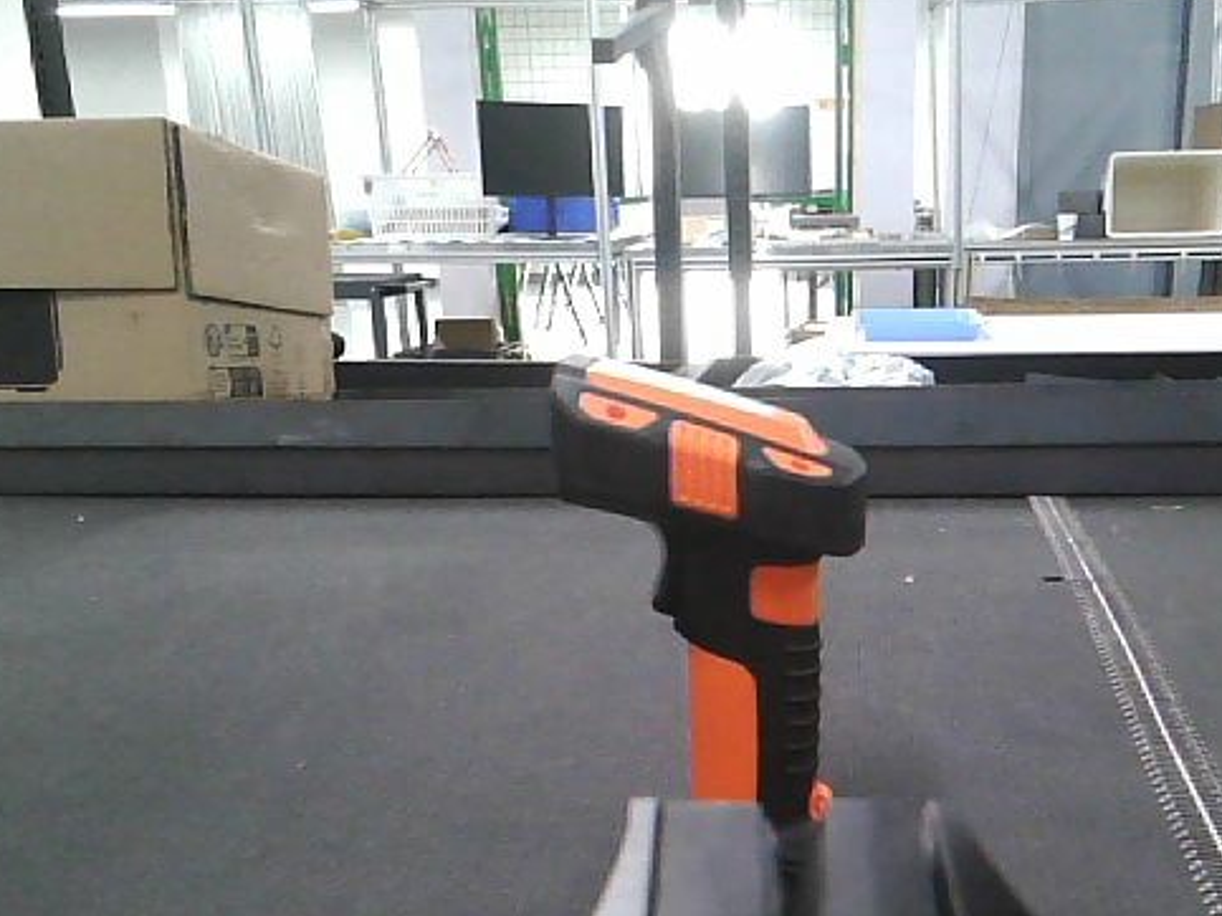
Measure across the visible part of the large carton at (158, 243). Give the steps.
Physical span ≈ 21.7 cm
Endpoints: (158, 120), (158, 398)
Span in pixels = 398 − 120 = 278 px
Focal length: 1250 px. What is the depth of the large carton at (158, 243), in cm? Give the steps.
Distance = focal length × physical span / span in pixels = 1250 × 21.7 / 278 = 97.6 cm
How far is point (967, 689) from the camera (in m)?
0.610
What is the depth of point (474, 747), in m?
0.557
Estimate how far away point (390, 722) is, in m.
0.586
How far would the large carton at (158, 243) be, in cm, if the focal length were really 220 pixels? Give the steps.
Distance = focal length × physical span / span in pixels = 220 × 21.7 / 278 = 17.2 cm
